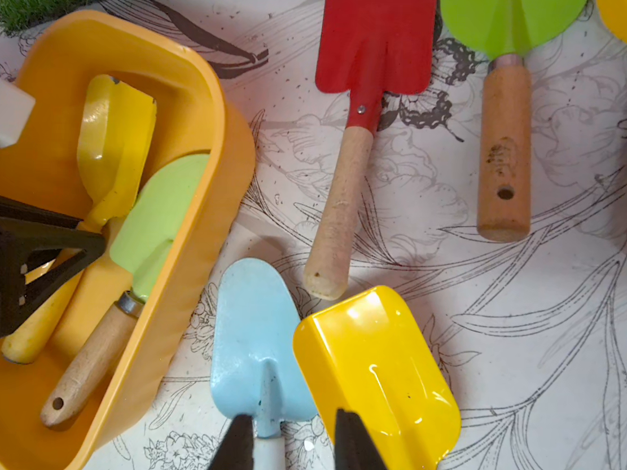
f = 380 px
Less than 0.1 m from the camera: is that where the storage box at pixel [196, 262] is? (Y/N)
N

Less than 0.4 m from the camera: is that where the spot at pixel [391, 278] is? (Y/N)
Y

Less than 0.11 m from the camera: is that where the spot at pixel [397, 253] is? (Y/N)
N

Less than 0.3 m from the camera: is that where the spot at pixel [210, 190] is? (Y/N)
Y

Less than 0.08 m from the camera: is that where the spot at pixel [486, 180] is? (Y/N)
N

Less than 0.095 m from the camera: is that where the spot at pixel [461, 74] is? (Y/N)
N

